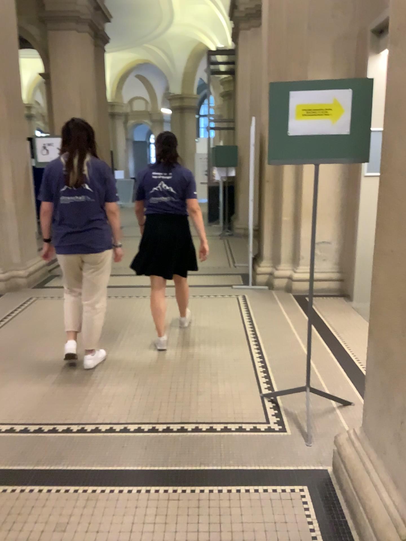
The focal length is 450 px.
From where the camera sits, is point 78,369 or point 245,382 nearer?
point 245,382

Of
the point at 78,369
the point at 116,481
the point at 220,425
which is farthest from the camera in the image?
the point at 78,369

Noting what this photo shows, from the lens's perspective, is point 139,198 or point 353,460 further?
point 139,198

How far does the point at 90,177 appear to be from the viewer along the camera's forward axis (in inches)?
119

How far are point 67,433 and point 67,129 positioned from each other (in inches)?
73.2

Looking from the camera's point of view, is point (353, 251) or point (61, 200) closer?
point (61, 200)

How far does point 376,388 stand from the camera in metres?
1.80

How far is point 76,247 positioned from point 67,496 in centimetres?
156

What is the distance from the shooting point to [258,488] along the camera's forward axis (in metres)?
2.03

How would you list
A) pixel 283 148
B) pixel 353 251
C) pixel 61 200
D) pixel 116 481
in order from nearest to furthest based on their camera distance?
1. pixel 116 481
2. pixel 283 148
3. pixel 61 200
4. pixel 353 251

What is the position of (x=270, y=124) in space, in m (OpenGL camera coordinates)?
(0.35, 0.72, -2.35)

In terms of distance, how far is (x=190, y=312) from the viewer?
448 centimetres

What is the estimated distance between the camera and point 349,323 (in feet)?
13.7

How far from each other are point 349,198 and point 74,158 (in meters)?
2.99

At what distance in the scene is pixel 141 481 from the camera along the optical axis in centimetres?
207

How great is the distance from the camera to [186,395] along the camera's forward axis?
285cm

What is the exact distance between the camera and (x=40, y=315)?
14.1 ft

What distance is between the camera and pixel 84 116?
3281 mm

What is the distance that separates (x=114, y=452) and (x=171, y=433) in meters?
0.33

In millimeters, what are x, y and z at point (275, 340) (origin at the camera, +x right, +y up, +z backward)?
(595, -619, -3717)

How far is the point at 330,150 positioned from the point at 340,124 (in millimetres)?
131

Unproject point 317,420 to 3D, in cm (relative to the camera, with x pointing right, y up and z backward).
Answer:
(63, -85, -249)

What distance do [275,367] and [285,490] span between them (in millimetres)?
1251
